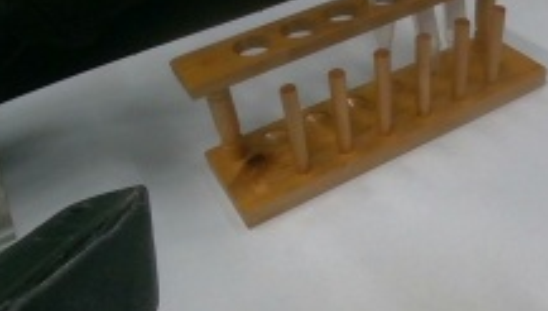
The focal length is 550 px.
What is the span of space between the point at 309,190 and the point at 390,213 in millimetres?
51

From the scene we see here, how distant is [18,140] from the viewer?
1.472 feet

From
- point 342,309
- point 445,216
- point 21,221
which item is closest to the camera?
point 342,309

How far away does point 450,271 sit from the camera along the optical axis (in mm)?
277

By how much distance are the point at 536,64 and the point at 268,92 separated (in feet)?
0.669

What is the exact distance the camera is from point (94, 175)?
15.69 inches

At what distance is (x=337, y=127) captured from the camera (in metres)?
0.333

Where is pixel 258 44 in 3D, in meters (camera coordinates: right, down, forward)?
(-0.007, -0.065, 0.332)

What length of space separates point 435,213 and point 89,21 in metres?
0.230

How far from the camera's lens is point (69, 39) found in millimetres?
349

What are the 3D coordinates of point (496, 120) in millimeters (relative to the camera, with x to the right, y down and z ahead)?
(154, -25, 362)

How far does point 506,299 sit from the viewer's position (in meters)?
0.257

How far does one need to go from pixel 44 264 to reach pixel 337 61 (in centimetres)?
40.5

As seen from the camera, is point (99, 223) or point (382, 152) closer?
point (99, 223)

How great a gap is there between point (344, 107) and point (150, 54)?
0.258 m

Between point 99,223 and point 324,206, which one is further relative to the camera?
point 324,206

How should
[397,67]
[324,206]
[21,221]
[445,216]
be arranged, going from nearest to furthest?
[445,216]
[324,206]
[21,221]
[397,67]

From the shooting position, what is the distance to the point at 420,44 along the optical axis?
322 millimetres

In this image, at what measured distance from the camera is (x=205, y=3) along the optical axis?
1.229 metres

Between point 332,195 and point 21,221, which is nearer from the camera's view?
point 332,195

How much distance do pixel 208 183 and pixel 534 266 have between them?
0.683 ft

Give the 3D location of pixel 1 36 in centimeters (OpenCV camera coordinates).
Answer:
(-15.1, -6.7, 34.1)

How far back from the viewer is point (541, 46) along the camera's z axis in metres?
0.419
